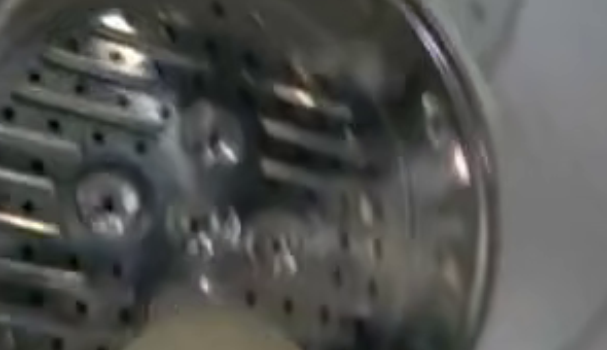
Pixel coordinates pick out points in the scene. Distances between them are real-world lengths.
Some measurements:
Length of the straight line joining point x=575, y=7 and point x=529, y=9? 5.3 centimetres
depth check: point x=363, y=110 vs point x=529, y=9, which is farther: point x=529, y=9
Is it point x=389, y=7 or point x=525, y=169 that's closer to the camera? point x=389, y=7
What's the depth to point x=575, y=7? 70.5 centimetres
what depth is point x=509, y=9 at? 67.1 centimetres
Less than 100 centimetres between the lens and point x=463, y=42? yep
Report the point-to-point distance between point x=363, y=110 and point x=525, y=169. 31.0 centimetres
